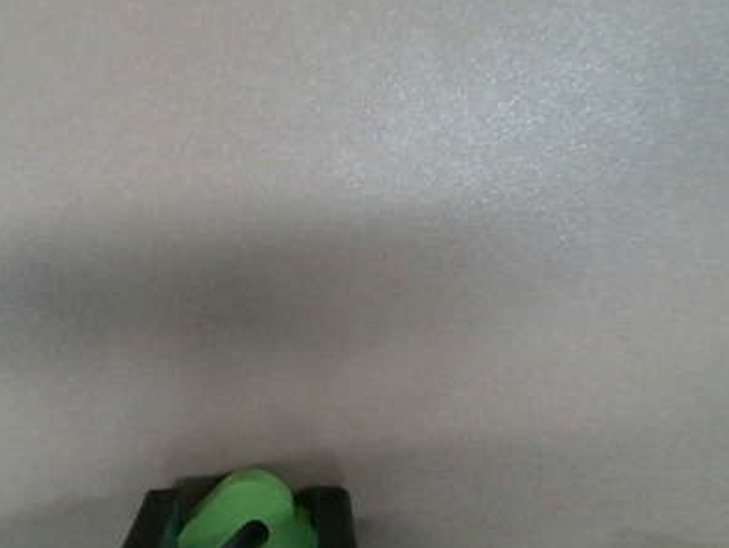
Question: Where along the depth axis is the small green foam letter at 276,547, counting from the camera? Round it.
Answer: 0.15 meters, roughly.

Question: Where along the depth axis is the spot at 147,91, counting from the camera? Round it.
Answer: 0.15 meters, roughly.

Question: Where along the depth axis is the spot at 704,197, counting from the camera? Round it.
Answer: 0.15 meters, roughly.

Question: Where along the depth axis is the spot at 343,71, counting from the camera? Round it.
Answer: 0.15 meters, roughly.

